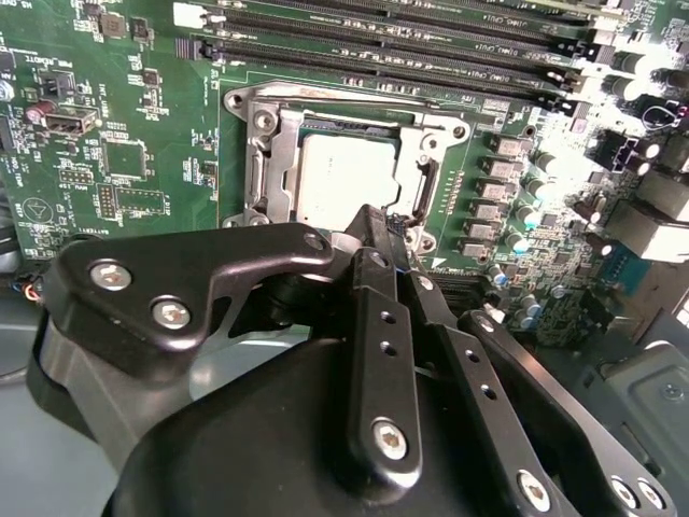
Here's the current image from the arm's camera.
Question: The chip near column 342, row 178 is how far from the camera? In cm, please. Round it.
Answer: Roughly 18 cm

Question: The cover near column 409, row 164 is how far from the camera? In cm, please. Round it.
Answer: Roughly 18 cm

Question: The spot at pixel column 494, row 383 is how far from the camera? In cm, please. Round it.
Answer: Roughly 9 cm

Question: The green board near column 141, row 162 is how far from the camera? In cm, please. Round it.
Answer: Roughly 18 cm

